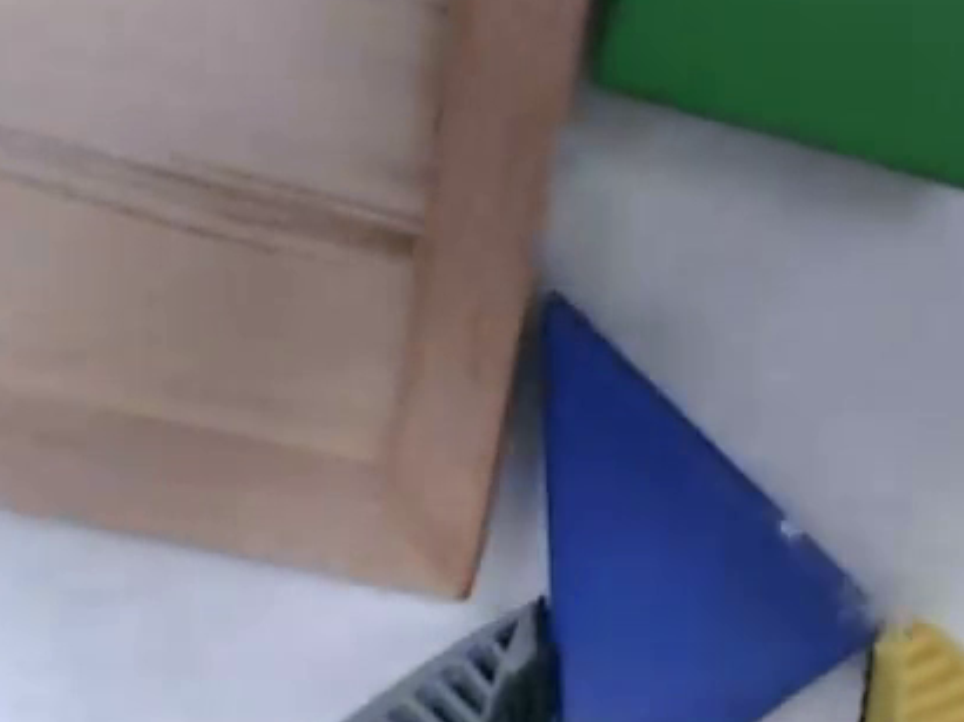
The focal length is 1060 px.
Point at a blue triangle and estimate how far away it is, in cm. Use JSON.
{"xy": [697, 608], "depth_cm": 11.3}
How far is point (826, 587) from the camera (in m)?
0.11
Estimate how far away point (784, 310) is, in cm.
10.5
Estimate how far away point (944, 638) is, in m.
0.11
